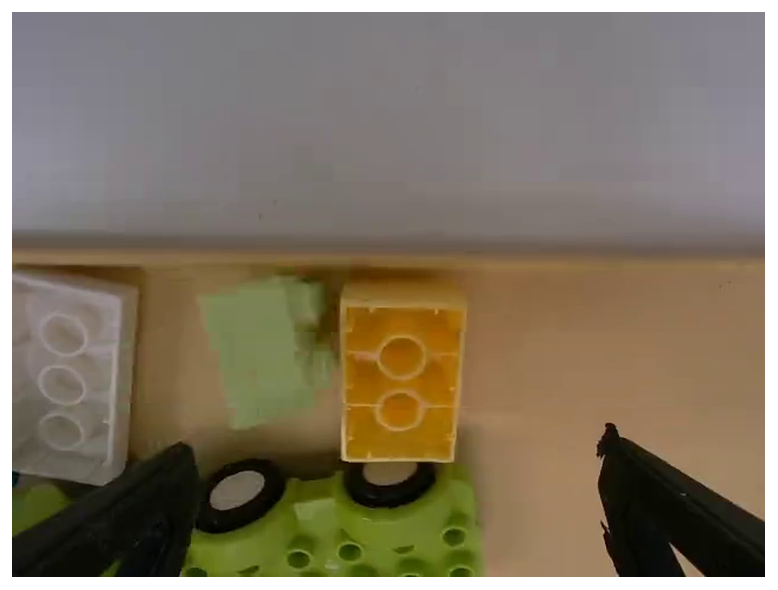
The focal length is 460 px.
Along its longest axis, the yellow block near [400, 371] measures two inches.
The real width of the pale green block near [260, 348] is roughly one inch.
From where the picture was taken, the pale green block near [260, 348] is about five inches away.
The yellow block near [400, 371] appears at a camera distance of five inches.
